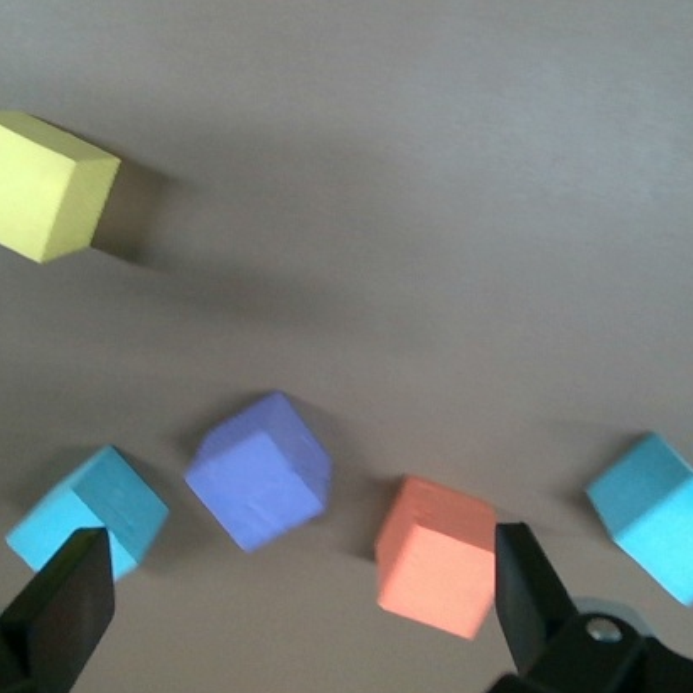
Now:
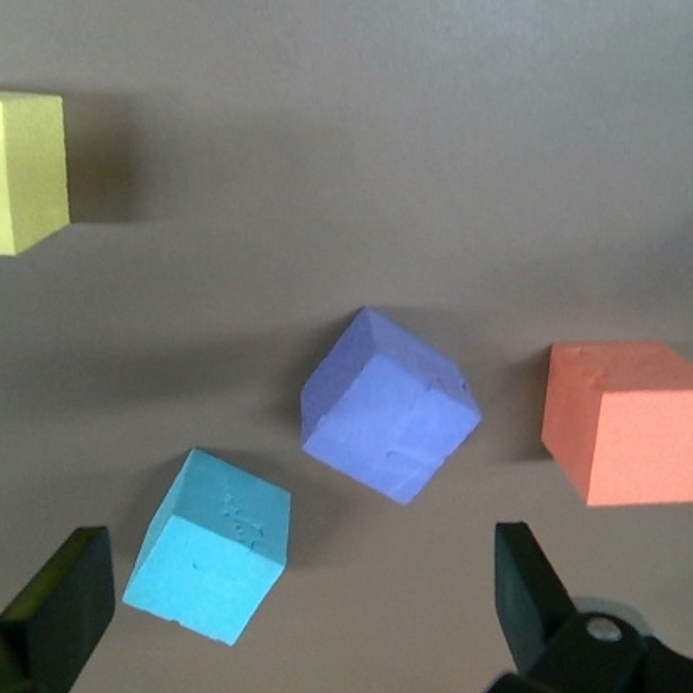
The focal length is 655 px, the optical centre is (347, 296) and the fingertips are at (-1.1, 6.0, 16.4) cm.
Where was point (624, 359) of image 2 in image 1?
[453, 507]
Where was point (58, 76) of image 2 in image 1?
[123, 144]
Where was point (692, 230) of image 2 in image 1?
[542, 431]
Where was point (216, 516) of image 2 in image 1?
[102, 504]
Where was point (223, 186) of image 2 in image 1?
[209, 264]
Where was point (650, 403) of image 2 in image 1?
[450, 547]
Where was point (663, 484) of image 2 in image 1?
[439, 612]
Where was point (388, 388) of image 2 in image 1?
[263, 458]
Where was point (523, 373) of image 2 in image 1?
[378, 488]
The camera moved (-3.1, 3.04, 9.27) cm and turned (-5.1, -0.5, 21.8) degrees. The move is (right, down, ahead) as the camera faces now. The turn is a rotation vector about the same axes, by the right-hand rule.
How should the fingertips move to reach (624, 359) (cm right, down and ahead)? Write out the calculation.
Match in image 1: (453, 507)
Lens distortion: small
Without the rotation = (453, 507) rotated by (5.1, 0.5, -21.8) degrees = (515, 392)
Parallax in x = 515 - 624 = -109 px
Pixels from centre = 515 - 347 = 168 px
Depth = (focal length · move right - pixels from centre · move ahead) / parallax = (655 · (-3.1) - 168 · 9.27) / (-109) = (-2030.5 - 1557.36) / (-109) = -3587.86 / (-109) = 32.9 cm
Right of the camera = (x - centre x) · depth / focal length = (624 - 347) · 32.9 / 655 = 13.9 cm
Down from the camera = (y - centre y) · depth / focal length = (359 - 296) · 32.9 / 655 = 3.2 cm
Offset = (right, down, depth) - fingertips = (13.9, 3.2, 32.9) - (-1.1, 6.0, 16.4) = (15.0, -2.8, 16.5) cm
Between the fingers? no
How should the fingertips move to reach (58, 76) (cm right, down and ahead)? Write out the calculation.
Match in image 1: (123, 144)
Lens distortion: small
Without the rotation = (123, 144) rotated by (5.1, 0.5, -21.8) degrees = (73, 179)
Parallax in y = 179 - 76 = 103 px
Pixels from centre = 179 - 296 = -117 px
Depth = (focal length · move down - pixels from centre · move ahead) / parallax = (655 · 3.04 - (-117) · 9.27) / 103 = (1991.2 - (-1084.59)) / 103 = 3075.79 / 103 = 29.9 cm
Right of the camera ≈ -13.3 cm
Down from the camera ≈ -10.1 cm
Offset = (right, down, depth) - fingertips = (-13.3, -10.1, 29.9) - (-1.1, 6.0, 16.4) = (-12.2, -16.1, 13.5) cm
Between the fingers? no
